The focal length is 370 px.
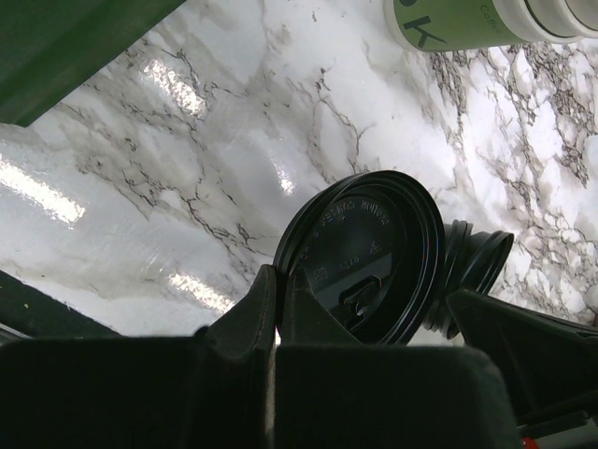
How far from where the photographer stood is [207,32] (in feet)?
0.71

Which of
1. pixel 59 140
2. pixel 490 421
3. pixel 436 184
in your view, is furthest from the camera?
pixel 436 184

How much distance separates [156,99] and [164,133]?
1.9 cm

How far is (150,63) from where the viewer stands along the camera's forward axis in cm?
20.8

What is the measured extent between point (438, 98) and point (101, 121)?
9.60 inches

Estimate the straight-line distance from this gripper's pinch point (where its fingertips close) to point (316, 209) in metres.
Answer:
0.03

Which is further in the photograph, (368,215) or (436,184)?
(436,184)

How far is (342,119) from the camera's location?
0.26 meters

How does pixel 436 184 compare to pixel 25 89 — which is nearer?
pixel 25 89

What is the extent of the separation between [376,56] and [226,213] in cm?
15.5

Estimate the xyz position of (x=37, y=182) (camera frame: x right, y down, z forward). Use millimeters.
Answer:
(-145, -25, 200)

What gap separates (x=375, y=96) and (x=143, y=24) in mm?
159

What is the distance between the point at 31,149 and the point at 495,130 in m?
0.35

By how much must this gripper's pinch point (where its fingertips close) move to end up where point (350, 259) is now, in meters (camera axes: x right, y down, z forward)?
(0.028, -0.005, 0.015)

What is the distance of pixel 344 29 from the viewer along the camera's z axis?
0.813ft

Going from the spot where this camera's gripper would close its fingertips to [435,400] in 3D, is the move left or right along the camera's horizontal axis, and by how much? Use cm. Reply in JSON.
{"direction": "right", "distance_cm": 1.8}

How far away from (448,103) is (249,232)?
0.631ft

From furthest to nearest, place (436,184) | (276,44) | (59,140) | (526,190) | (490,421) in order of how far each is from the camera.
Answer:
(526,190), (436,184), (276,44), (59,140), (490,421)

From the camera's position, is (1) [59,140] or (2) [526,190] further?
(2) [526,190]

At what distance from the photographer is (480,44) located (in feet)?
0.70

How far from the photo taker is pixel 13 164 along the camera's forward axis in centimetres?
19.3

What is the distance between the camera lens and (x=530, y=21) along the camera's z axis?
171mm

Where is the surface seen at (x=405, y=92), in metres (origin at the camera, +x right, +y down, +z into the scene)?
(0.080, -0.105, 0.279)

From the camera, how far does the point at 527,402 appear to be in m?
0.19

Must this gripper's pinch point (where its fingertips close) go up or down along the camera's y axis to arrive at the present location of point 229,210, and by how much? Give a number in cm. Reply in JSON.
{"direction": "up", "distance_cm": 3.1}

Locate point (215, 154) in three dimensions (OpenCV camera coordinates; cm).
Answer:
(-5.5, -4.7, 23.4)

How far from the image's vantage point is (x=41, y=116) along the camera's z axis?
0.634 ft
